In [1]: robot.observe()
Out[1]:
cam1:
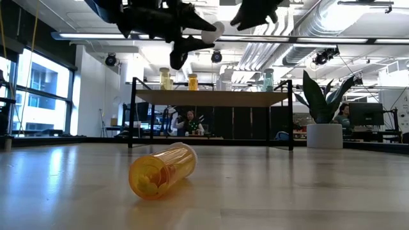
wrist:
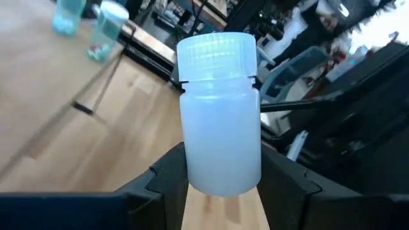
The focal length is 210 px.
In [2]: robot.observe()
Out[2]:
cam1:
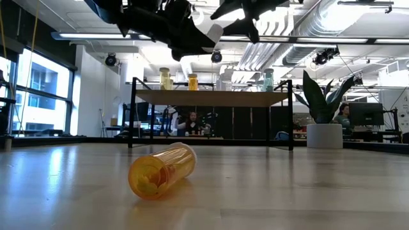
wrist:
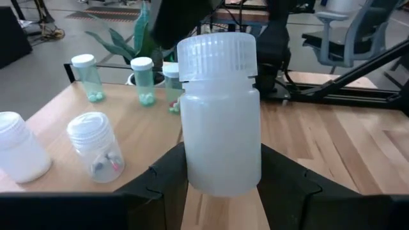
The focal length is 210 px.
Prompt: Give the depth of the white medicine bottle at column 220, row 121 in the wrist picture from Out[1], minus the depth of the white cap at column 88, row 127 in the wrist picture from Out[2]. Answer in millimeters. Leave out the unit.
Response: -103

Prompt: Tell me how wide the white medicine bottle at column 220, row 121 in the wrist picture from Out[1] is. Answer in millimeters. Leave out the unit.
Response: 34

